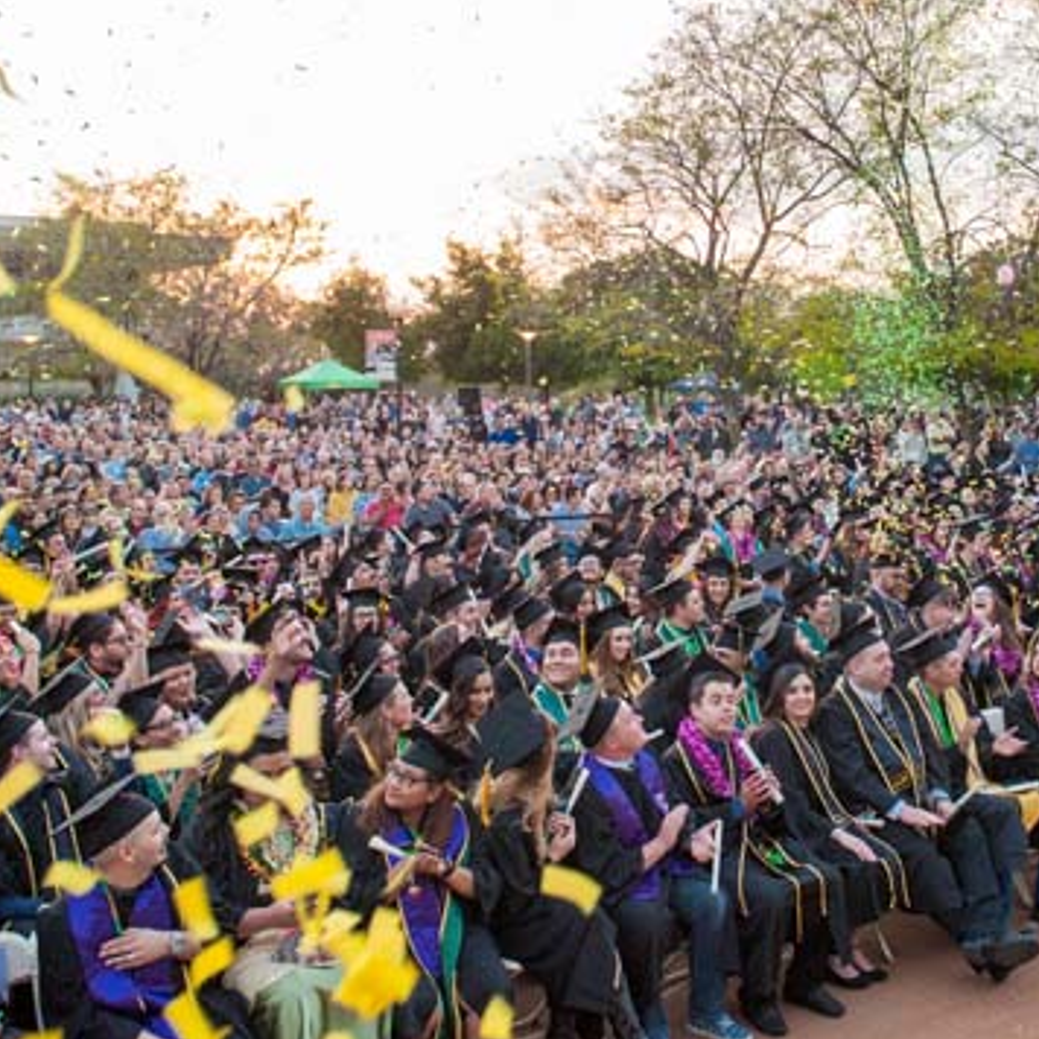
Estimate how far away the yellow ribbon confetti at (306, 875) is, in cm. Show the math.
Opposite edges: (272, 884), (349, 870)
Actual size ≈ 28.9 cm
Apparent size = sqrt((349 - 272)^2 + (884 - 870)^2) = 78 px
Focal length ≈ 1440 px
Distance = focal length * actual size / apparent size = 1440 * 28.9 / 78 = 533.5 cm
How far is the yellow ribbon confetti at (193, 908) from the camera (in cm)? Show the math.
Opposite edges: (186, 879), (206, 944)
Actual size ≈ 23.2 cm
Apparent size = sqrt((206 - 186)^2 + (944 - 879)^2) = 68 px
Distance = focal length * actual size / apparent size = 1440 * 23.2 / 68 = 491.3 cm
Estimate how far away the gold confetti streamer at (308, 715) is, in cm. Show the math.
Opposite edges: (307, 679), (302, 761)
Actual size ≈ 36.1 cm
Apparent size = sqrt((307 - 302)^2 + (761 - 679)^2) = 82 px
Distance = focal length * actual size / apparent size = 1440 * 36.1 / 82 = 634.0 cm
